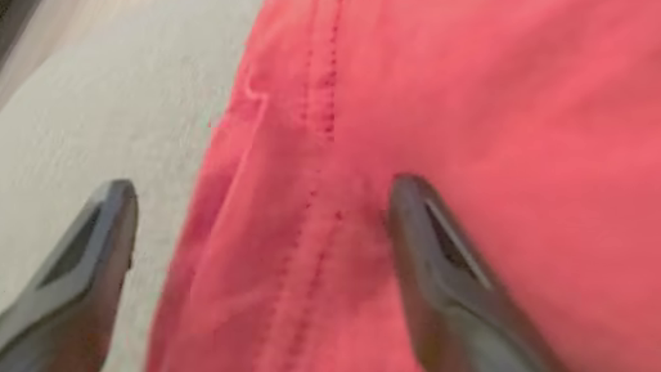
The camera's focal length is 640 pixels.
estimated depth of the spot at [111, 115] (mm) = 304
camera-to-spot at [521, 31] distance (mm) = 94
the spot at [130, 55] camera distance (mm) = 334
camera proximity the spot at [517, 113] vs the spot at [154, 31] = spot at [517, 113]
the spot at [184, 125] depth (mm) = 253
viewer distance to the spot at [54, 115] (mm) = 364
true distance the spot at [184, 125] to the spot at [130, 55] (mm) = 106
